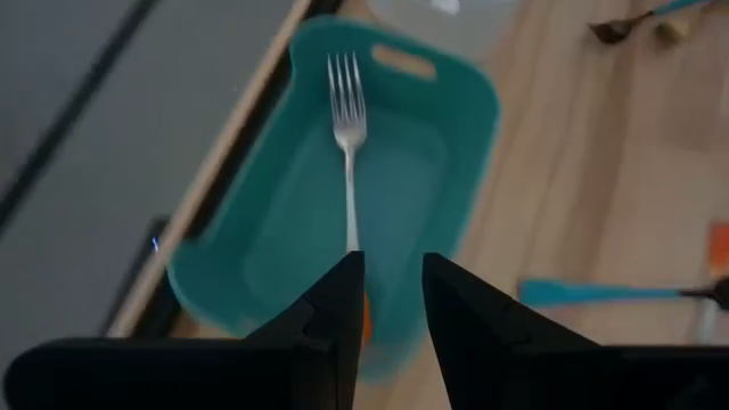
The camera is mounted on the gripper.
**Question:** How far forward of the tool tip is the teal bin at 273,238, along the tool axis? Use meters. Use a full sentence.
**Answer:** The teal bin at 273,238 lies ahead of the gripper tips, along the gripper axis, by 0.15 m.

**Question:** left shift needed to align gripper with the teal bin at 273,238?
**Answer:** Yep

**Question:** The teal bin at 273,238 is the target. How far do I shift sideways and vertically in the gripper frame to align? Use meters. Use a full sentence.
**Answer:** To line the gripper up with the teal bin at 273,238 in its own frame, it should move 0.08 m left and 0.06 m down.

